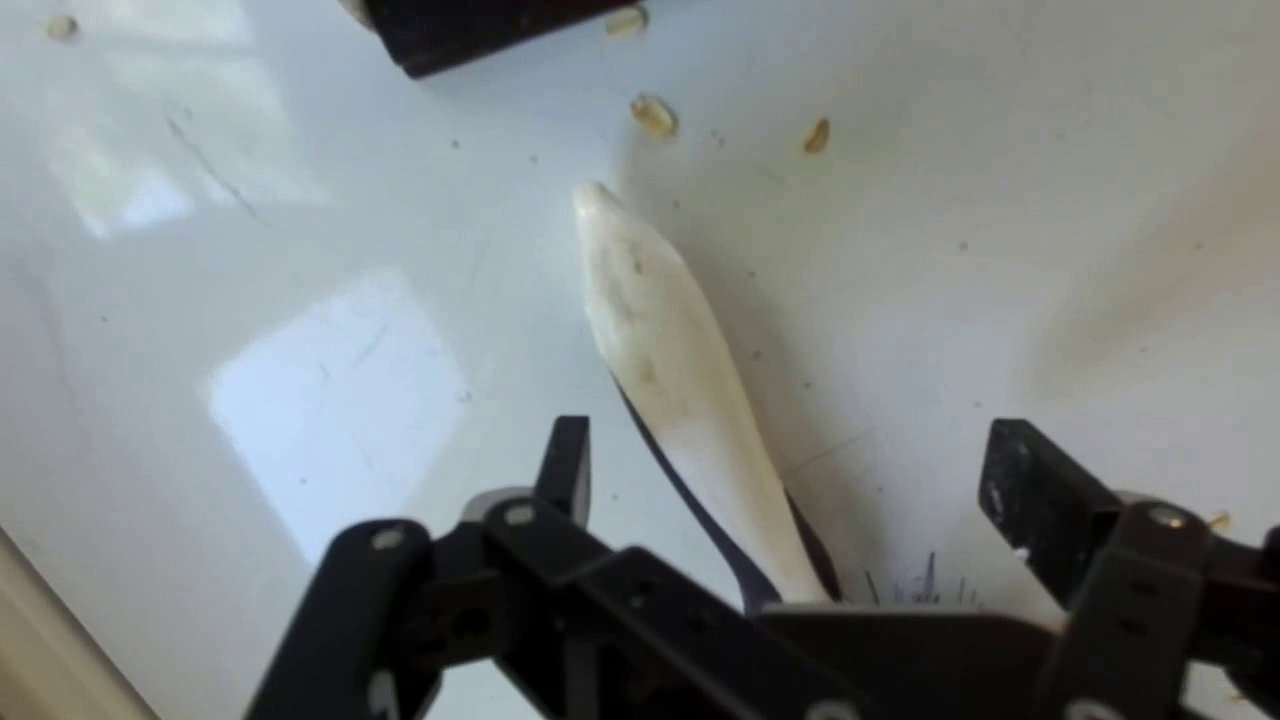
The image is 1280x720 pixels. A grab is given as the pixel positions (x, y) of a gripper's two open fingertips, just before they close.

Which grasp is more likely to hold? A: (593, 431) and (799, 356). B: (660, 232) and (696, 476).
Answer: A

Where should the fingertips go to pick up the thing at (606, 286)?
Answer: [[617, 454], [796, 384]]

